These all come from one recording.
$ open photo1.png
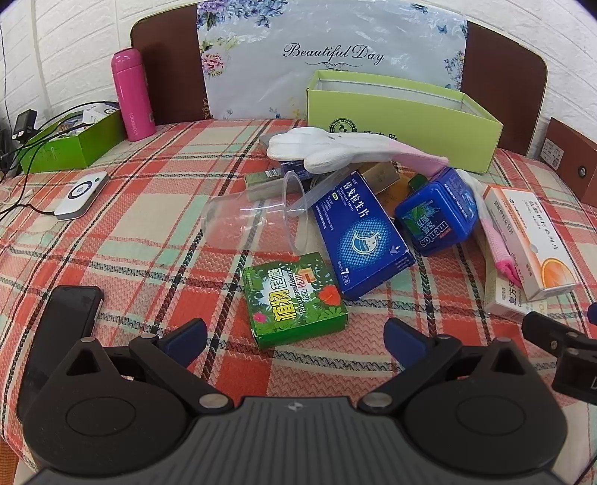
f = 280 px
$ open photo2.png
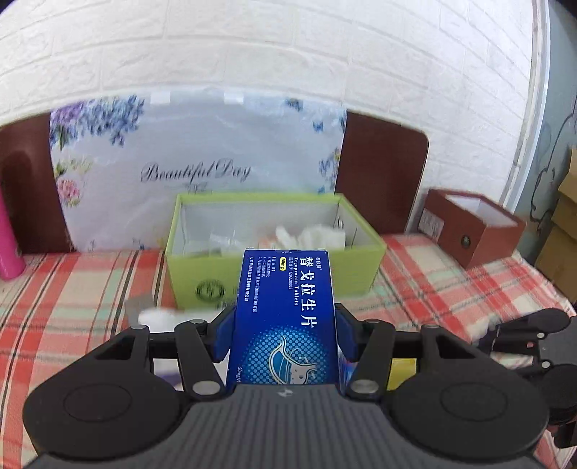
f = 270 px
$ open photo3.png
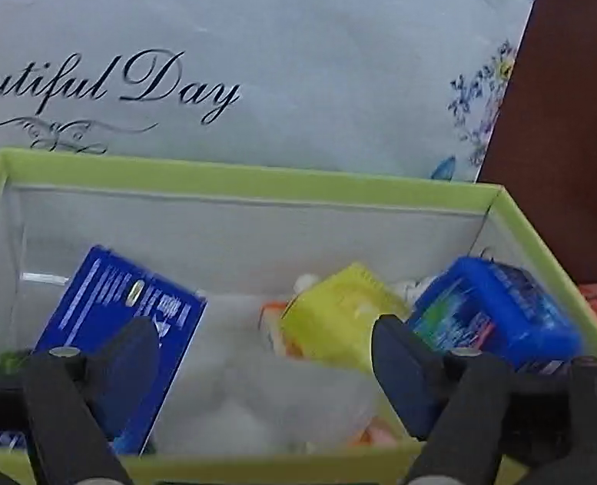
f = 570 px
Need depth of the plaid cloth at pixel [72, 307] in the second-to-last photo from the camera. Approximately 28.0cm.
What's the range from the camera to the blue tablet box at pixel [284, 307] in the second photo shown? That's 13.3cm.
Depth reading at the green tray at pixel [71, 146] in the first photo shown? Around 35.6cm.
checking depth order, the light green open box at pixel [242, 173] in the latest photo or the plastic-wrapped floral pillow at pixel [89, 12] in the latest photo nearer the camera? The plastic-wrapped floral pillow.
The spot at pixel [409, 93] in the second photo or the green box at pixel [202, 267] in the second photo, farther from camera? I'd go with the spot at pixel [409, 93] in the second photo.
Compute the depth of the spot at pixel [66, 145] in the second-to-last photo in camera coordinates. Approximately 28.6cm.
